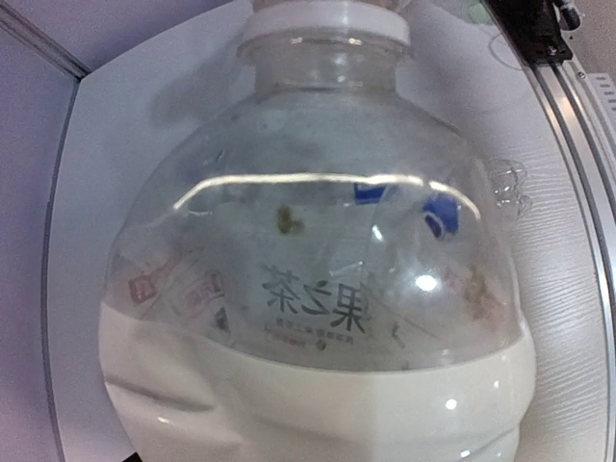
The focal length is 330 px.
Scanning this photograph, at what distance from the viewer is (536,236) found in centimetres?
24.8

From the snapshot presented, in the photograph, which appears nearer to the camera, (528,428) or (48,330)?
(528,428)

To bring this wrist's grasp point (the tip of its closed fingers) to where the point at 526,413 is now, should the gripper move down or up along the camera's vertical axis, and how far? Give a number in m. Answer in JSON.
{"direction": "down", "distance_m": 0.115}

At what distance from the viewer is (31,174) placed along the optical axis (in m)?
0.431

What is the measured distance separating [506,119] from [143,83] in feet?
1.621

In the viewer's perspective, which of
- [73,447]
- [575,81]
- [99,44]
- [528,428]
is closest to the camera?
[528,428]

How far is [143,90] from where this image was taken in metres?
0.427

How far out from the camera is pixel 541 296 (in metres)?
0.235

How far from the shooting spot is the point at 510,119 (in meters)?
0.278

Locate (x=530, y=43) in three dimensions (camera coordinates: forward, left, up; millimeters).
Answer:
(279, -263, 213)

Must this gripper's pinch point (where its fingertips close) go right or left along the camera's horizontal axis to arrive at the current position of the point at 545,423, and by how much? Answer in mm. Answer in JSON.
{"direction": "right", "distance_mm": 218}

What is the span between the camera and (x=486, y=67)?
0.973 ft

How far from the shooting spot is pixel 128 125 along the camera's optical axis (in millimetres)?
417

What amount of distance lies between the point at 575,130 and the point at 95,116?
67.3cm

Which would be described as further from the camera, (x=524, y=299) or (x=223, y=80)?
(x=223, y=80)

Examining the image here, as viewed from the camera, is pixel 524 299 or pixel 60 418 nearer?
pixel 524 299

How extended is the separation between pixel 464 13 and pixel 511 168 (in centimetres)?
21.9

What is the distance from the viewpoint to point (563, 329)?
8.72 inches

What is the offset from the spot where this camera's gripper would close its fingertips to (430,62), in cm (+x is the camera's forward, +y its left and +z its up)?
(22.3, -13.9, 23.5)

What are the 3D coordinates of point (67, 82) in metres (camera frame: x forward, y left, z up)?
(0.519, 0.502, 0.303)

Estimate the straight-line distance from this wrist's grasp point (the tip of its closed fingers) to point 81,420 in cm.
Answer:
45.0

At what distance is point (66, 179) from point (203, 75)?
0.944 ft

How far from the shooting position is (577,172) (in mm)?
247

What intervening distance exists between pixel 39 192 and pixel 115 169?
0.210 m

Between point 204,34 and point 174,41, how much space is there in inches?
2.32

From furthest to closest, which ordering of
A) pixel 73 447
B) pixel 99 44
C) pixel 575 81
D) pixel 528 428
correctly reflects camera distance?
pixel 99 44, pixel 73 447, pixel 575 81, pixel 528 428

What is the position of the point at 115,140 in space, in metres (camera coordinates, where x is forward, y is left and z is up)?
(0.418, 0.283, 0.127)
